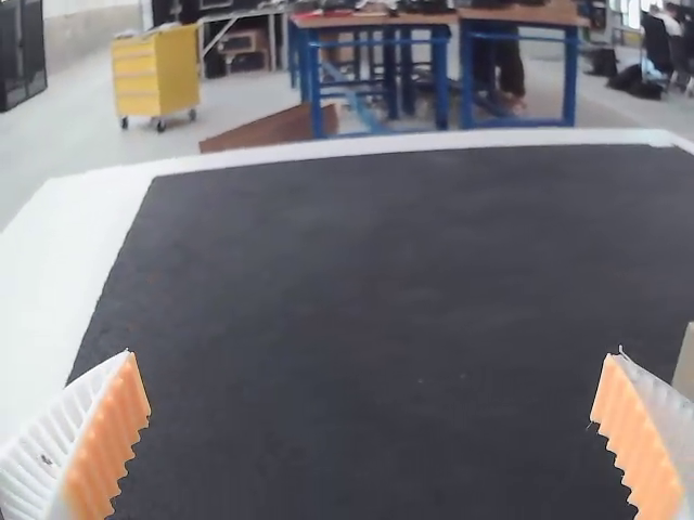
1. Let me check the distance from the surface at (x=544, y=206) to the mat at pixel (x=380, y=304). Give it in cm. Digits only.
31.9
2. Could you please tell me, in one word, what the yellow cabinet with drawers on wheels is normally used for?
Storage
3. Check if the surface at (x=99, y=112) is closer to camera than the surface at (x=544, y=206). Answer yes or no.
No
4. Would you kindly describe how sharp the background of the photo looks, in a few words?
Slightly blurry and soft.
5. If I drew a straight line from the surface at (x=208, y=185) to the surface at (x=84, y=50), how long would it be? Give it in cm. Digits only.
644.1
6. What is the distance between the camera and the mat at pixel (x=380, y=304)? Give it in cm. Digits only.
53.7
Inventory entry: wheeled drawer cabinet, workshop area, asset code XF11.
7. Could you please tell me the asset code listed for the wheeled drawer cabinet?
The asset code listed for the wheeled drawer cabinet is XF11.
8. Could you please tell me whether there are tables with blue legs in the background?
Yes, there are tables with blue legs in the background.
